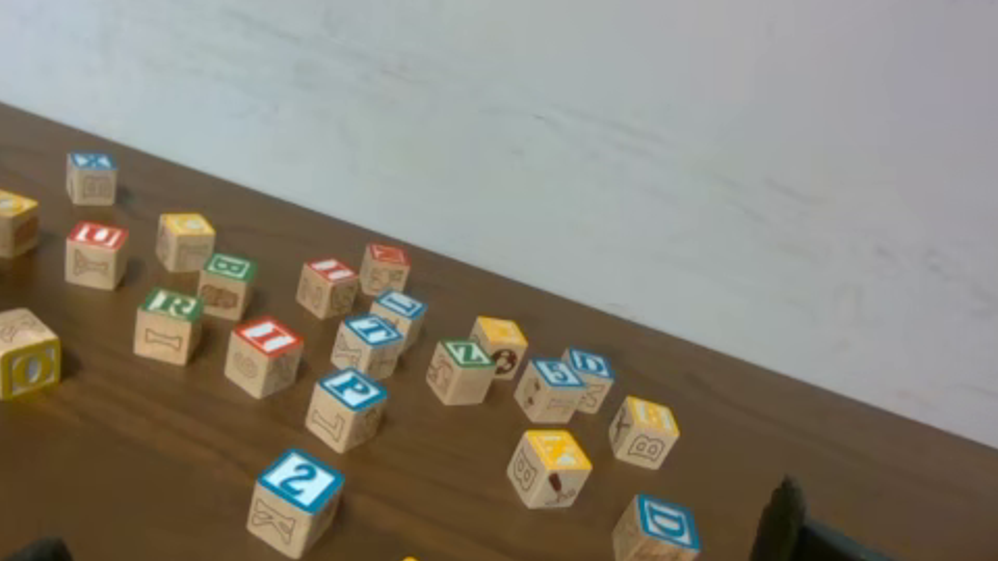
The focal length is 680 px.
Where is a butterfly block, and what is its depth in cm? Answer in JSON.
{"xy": [267, 343], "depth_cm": 37.0}
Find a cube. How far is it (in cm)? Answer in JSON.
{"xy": [11, 341], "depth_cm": 31.7}
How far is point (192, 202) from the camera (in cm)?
56.6
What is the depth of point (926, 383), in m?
0.591
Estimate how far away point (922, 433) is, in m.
0.598
